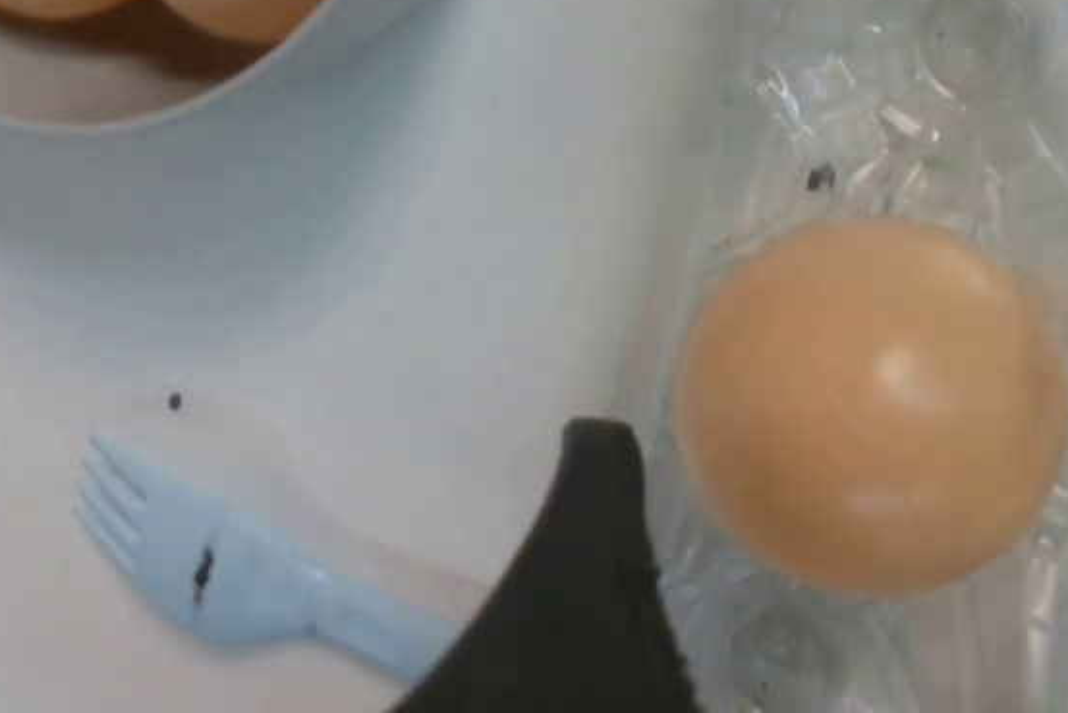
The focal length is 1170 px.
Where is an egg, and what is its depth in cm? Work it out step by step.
Position in the image: (873, 389)
Opposite edges: (686, 344), (1058, 468)
Apparent size = √((1058 − 686)² + (468 − 344)²) = 392 px
Actual size ≈ 4.5 cm
Distance = focal length × actual size ÷ apparent size = 1170 × 4.5 ÷ 392 = 13.4 cm
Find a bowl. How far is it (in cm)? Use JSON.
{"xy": [132, 66], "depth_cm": 19.6}
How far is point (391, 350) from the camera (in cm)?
20.8
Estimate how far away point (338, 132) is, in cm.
20.8
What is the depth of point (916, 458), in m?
0.13
